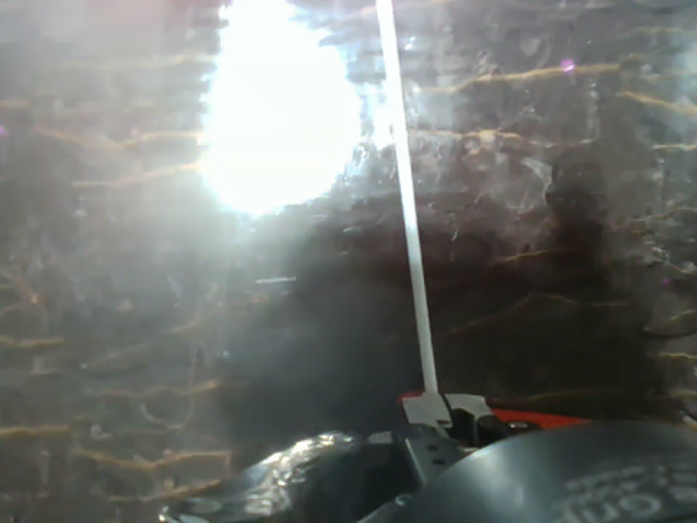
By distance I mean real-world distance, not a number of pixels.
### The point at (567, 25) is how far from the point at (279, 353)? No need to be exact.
Approximately 19 cm

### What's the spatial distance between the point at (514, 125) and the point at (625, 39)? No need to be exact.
Approximately 6 cm

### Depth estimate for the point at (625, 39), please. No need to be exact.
Approximately 30 cm

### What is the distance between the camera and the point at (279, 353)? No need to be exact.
Approximately 30 cm

